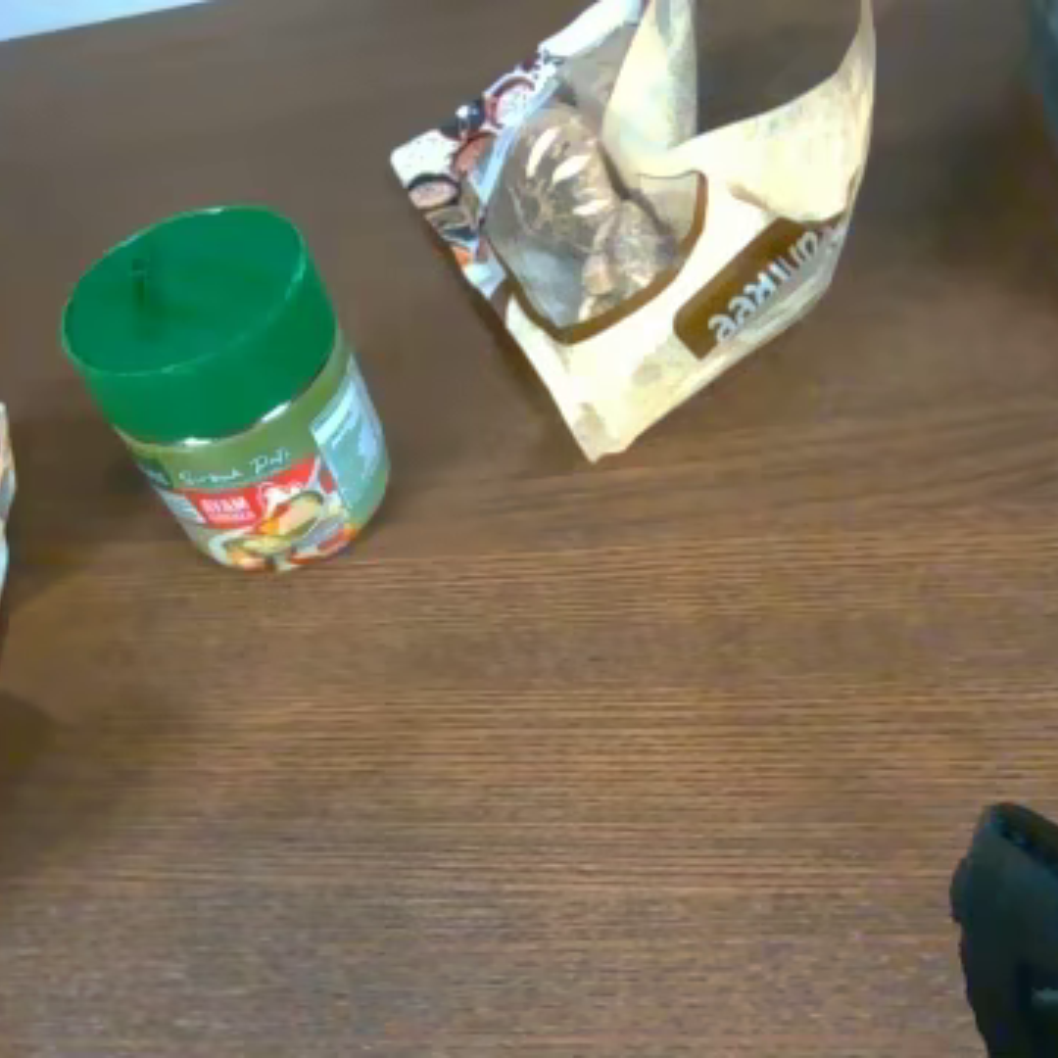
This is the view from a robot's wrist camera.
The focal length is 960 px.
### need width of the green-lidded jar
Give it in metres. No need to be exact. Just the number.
0.06

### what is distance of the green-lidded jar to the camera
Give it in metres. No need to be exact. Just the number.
0.23

